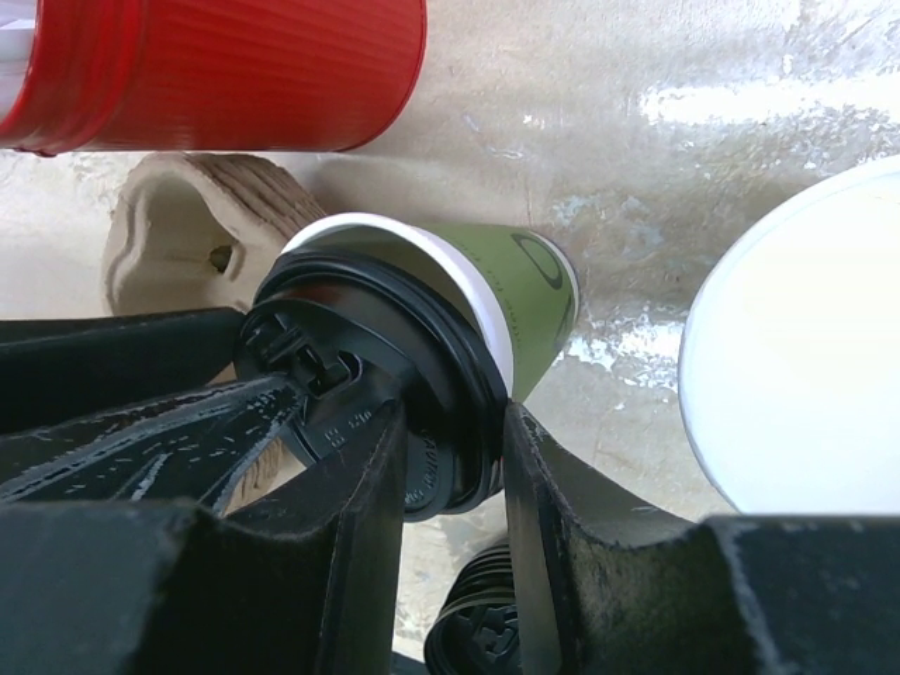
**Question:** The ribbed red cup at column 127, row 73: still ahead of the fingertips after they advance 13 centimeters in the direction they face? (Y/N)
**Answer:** N.

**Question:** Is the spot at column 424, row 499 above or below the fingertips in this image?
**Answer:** Below.

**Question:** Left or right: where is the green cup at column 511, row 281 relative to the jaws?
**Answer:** Right.

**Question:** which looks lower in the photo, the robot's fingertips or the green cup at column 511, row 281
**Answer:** The robot's fingertips.

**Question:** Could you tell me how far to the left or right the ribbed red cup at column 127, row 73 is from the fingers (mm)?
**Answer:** 82 millimeters left.

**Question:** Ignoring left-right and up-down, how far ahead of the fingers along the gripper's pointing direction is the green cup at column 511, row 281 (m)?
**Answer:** 0.037 meters.

